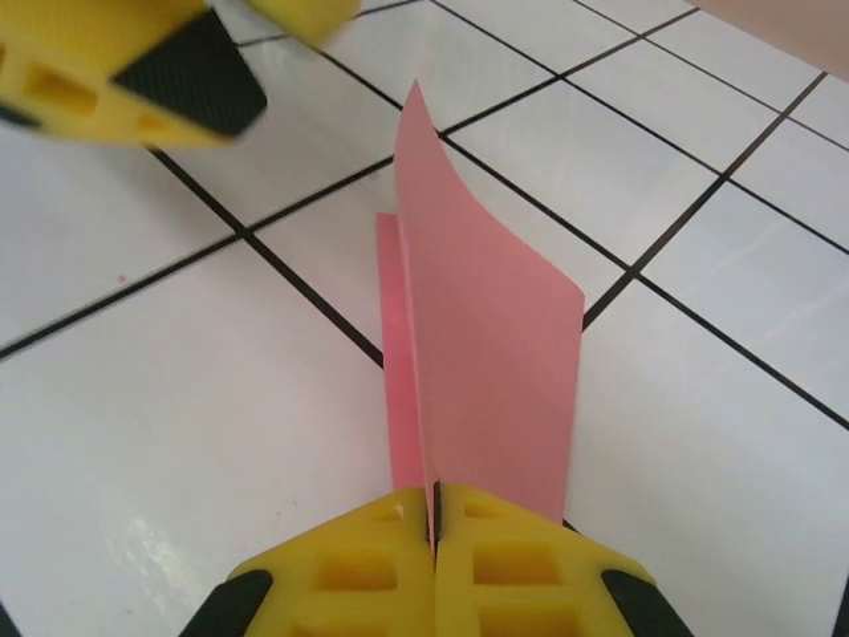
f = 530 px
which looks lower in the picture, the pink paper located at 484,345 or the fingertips The fingertips
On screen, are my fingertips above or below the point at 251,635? Above
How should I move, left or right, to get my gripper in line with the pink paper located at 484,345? Right
